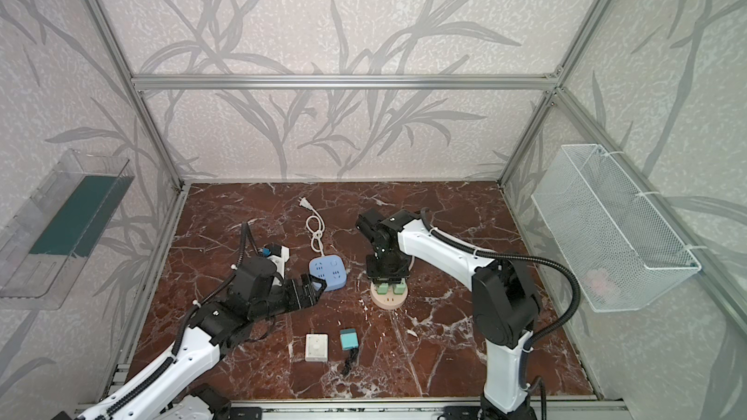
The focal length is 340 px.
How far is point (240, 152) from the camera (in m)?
1.19
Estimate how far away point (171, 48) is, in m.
0.91
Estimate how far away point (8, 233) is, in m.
0.61
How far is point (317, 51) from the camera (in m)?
0.93
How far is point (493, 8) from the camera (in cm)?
85.1
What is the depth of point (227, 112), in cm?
106.7
